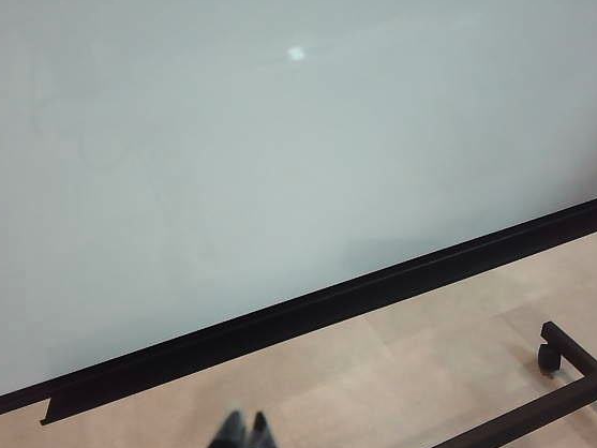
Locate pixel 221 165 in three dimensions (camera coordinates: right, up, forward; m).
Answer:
(-0.053, 0.040, 0.335)

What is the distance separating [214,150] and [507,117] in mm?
239

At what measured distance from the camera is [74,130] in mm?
292

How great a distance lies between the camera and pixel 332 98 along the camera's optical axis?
0.339 meters

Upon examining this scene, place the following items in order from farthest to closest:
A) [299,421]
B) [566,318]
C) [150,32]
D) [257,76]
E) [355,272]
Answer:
[566,318], [299,421], [355,272], [257,76], [150,32]

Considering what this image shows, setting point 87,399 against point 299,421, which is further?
point 299,421

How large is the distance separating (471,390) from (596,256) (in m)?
0.676

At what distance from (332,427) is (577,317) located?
729mm

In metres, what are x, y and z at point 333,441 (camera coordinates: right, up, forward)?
(0.080, -0.492, 1.095)

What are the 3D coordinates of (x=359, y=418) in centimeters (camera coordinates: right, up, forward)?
(14.3, -45.8, 113.7)

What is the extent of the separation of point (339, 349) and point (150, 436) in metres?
0.521

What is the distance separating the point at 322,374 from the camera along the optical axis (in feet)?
4.123

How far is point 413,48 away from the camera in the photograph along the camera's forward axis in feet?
1.120

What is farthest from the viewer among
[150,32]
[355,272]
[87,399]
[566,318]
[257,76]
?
[566,318]

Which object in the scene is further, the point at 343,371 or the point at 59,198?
the point at 343,371

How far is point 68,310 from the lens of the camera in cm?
35.0

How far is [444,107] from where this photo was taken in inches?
14.74

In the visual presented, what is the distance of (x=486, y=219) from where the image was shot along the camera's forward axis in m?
0.456

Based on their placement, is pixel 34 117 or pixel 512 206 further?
pixel 512 206

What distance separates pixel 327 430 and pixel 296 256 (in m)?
0.852

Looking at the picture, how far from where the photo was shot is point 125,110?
297 mm

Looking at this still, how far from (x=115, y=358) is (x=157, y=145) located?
181 mm

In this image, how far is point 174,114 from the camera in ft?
1.007
